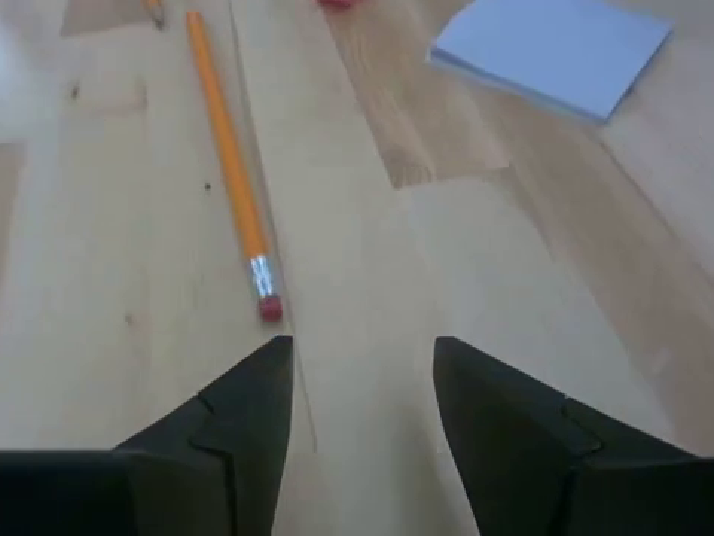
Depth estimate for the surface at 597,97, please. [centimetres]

18.7

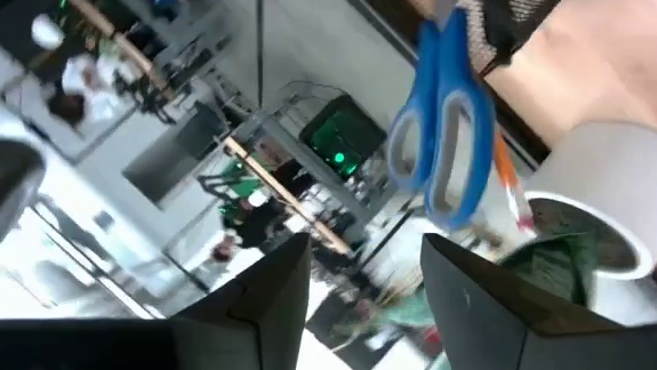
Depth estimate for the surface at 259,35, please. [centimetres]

297.0

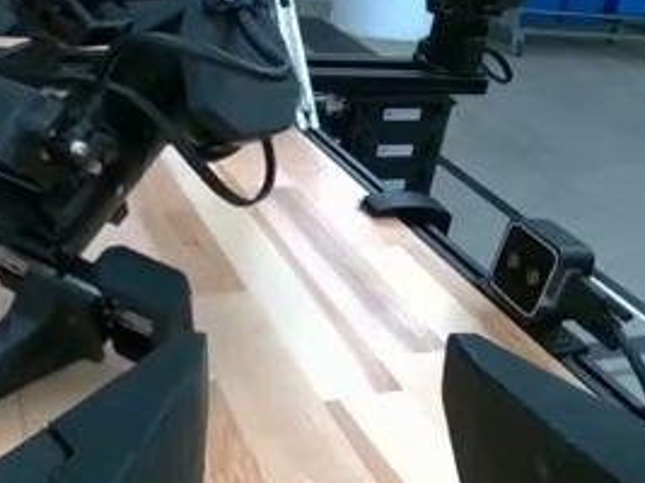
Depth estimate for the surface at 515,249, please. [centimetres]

45.9

